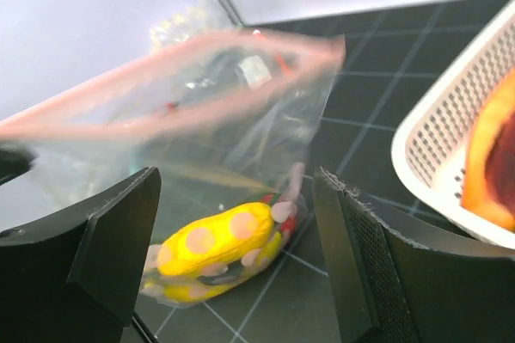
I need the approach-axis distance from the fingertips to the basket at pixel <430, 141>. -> 14.3 centimeters
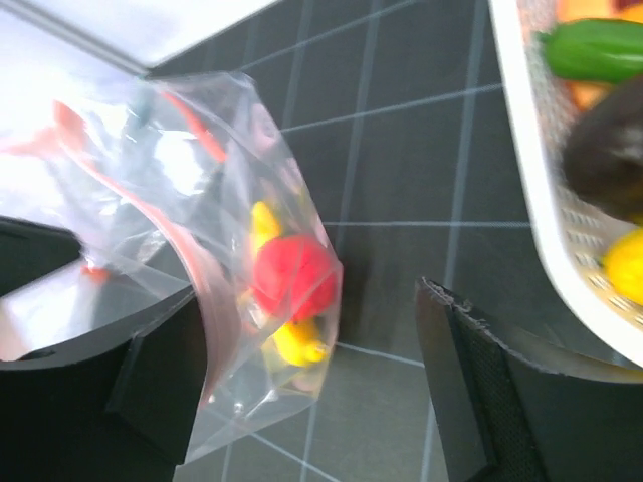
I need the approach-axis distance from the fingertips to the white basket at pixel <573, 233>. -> 4.0 centimeters
